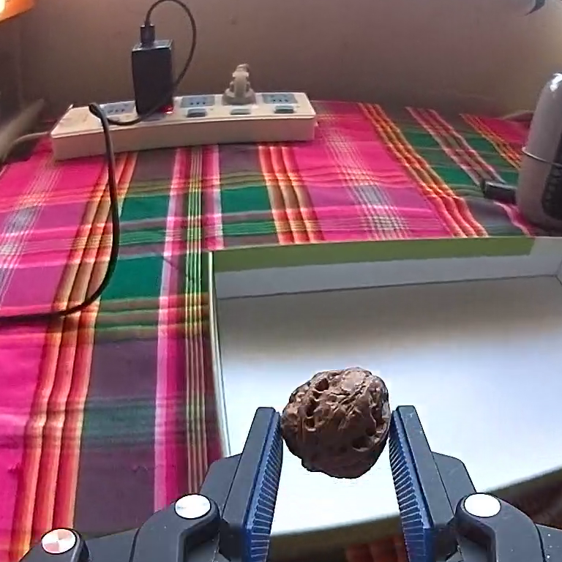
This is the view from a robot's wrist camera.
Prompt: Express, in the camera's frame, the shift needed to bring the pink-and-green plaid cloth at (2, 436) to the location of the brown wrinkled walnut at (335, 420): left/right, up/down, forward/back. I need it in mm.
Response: right by 158, up by 35, back by 60

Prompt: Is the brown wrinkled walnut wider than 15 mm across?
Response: Yes.

